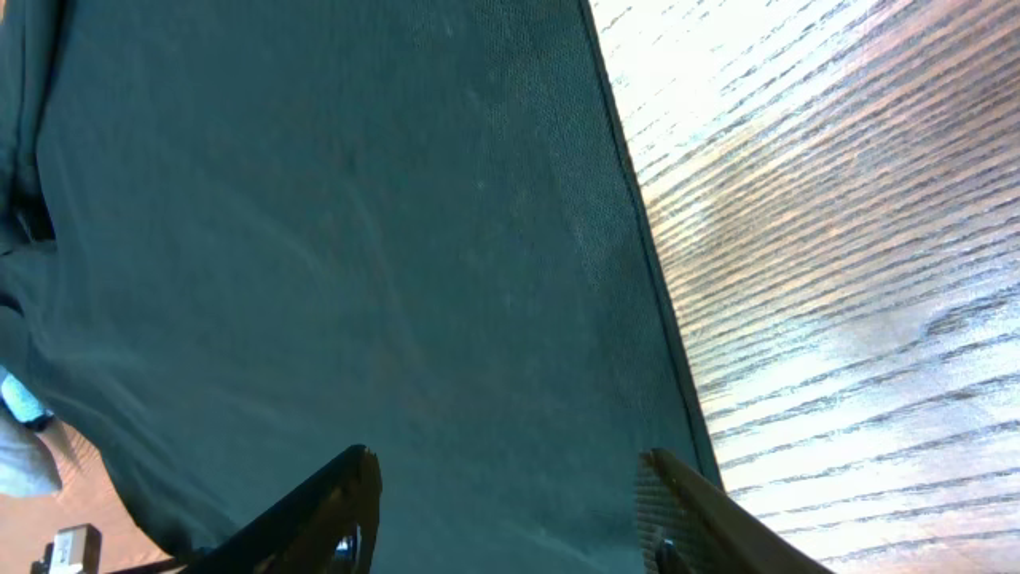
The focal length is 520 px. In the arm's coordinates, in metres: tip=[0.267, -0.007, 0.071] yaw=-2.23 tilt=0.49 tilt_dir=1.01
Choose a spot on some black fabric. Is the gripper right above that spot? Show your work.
Black fabric: pixel (345, 270)
Going straight down, the gripper lands at: (633, 290)
Error right in the picture ~ -0.125 m
Error up in the picture ~ -0.022 m (measured parallel to the ground, though from here the point appears above the landing spot)
Picture right, in the arm's axes = (cos(yaw), sin(yaw)) = (cos(-2.23), sin(-2.23)) = (-0.612, -0.790)
Picture up, in the arm's axes = (-sin(yaw), cos(yaw)) = (0.790, -0.612)
Move = error right * picture right + error up * picture up = -0.125 * (-0.612, -0.790) + (-0.022) * (0.790, -0.612) = (0.059, 0.112) m
New position = tip + move = (0.267, -0.007) + (0.059, 0.112) = (0.326, 0.105) m
Length of the move = sqrt(0.059**2 + 0.112**2) = 0.127 m
Lined up (within 0.02 m)? 0.127 >= 0.02, so no
